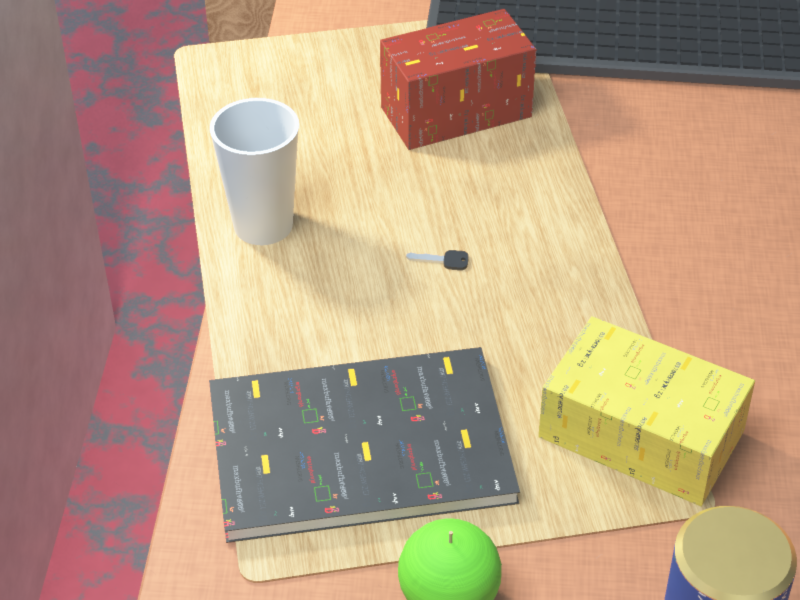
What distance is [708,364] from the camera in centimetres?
116.8

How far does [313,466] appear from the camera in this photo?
45.61 inches

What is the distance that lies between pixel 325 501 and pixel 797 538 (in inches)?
12.99

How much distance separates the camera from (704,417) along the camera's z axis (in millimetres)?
1133

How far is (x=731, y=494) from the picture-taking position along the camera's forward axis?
1.159 metres

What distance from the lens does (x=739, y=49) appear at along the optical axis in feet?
4.932

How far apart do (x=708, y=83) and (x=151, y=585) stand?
70.9cm

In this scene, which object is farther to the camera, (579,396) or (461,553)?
(579,396)

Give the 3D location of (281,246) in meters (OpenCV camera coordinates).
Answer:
(-0.098, -0.044, 1.340)

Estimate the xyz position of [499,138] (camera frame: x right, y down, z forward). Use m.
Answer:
(0.088, -0.143, 1.437)

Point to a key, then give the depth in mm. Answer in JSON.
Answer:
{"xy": [447, 260], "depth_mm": 1322}

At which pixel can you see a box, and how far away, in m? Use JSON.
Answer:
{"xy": [645, 409], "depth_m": 1.138}

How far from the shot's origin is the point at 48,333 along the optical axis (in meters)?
2.022

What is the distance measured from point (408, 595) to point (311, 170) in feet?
1.539

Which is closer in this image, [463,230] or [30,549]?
[463,230]

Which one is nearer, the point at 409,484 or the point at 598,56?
the point at 409,484

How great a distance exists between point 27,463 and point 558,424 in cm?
97.6

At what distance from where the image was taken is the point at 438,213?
136.8cm

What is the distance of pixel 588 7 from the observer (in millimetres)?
1547
